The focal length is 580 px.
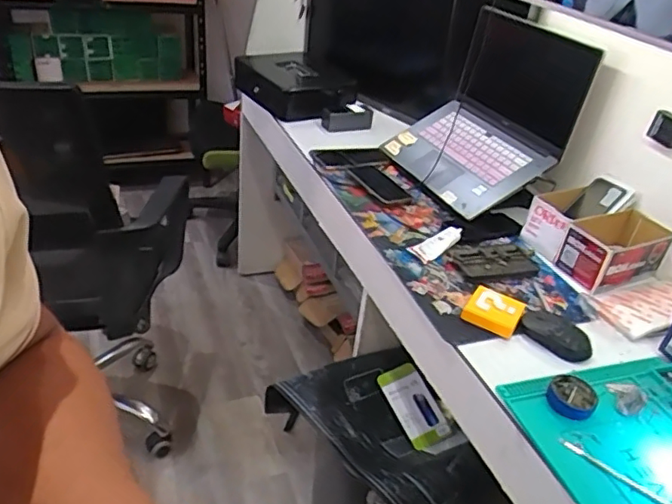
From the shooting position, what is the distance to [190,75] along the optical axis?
2.260 m

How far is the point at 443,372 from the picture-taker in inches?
35.06

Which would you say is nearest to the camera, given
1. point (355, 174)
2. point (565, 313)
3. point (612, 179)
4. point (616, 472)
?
point (616, 472)

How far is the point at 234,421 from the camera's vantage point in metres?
1.676

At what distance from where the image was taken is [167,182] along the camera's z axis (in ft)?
4.131

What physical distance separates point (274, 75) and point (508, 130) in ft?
2.182

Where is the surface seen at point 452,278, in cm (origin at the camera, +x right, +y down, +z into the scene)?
(19.6, 4.4, 97.0)

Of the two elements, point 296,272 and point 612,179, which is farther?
point 296,272

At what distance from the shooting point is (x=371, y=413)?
44.52 inches

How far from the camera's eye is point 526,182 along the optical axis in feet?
3.659

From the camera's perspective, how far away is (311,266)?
198.0 centimetres

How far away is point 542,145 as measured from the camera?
1.131 m

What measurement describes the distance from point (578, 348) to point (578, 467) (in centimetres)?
18.8

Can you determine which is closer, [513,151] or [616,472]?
[616,472]

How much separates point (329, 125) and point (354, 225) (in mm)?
433

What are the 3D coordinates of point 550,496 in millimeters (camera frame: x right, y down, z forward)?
(266, 302, 716)

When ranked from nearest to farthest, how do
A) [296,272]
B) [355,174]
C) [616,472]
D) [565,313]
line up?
[616,472] < [565,313] < [355,174] < [296,272]

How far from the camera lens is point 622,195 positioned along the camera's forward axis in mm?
1043

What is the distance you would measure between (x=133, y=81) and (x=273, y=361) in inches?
48.81

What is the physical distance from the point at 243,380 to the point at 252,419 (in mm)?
120

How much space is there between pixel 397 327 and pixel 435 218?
0.251 metres

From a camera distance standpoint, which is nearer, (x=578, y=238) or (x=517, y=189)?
(x=578, y=238)

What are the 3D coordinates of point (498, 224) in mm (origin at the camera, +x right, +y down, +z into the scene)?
(329, -56, 1173)
